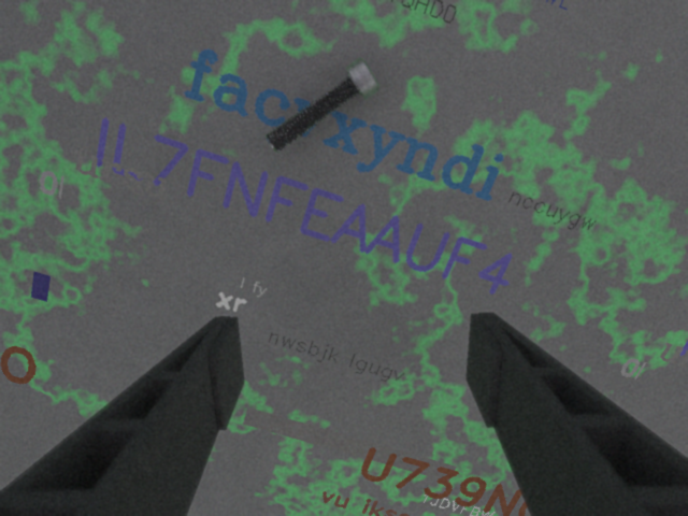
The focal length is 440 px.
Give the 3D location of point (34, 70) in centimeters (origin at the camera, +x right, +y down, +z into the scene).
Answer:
(-8.2, -5.0, 11.6)

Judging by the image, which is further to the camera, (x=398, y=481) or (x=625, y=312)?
(x=398, y=481)

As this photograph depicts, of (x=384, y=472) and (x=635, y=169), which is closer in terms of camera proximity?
(x=635, y=169)

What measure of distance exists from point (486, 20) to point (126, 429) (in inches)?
4.69

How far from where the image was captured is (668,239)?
0.13 meters

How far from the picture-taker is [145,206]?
0.417ft

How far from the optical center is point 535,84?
0.380ft

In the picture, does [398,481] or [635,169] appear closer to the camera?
[635,169]

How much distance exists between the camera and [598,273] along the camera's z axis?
5.19 inches

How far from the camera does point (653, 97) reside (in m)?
0.12

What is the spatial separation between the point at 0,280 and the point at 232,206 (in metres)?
0.08

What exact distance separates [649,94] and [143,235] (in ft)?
0.48

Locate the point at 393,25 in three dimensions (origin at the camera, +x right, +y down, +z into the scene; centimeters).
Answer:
(1.3, -6.0, 11.2)

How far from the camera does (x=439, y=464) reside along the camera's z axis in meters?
0.15

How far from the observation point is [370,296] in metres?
0.14

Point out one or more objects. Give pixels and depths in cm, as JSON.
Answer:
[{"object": "bolt", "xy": [314, 114], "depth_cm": 11.3}]

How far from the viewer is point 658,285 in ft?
0.44

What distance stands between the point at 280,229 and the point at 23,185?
75mm
